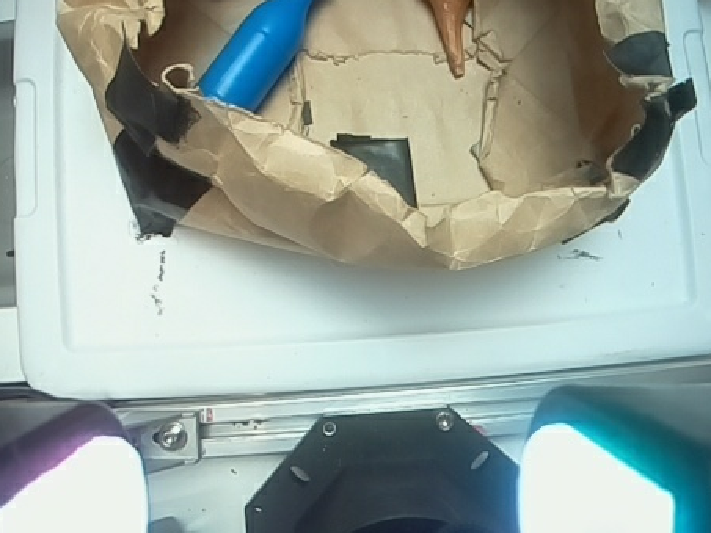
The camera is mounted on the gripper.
<question>Distance of the white lid near <360, 309> from camera < 20 centimeters?
Options: No | Yes</question>
<answer>No</answer>
<question>Depth estimate for the surface at <91, 264>, please.
Options: 16 centimeters | 29 centimeters | 54 centimeters | 98 centimeters</question>
<answer>29 centimeters</answer>
<question>Calculate the distance from the white lid near <360, 309> to the surface at <192, 334>.
Options: 21 centimeters | 10 centimeters | 44 centimeters</question>
<answer>10 centimeters</answer>
<question>Let me know whether the surface at <192, 334> is farther from the camera than 17 centimeters.
Options: Yes | No</question>
<answer>Yes</answer>
<question>How far into the scene is the surface at <193, 339>, counting from the camera?
Options: 29 centimeters | 52 centimeters</question>
<answer>29 centimeters</answer>
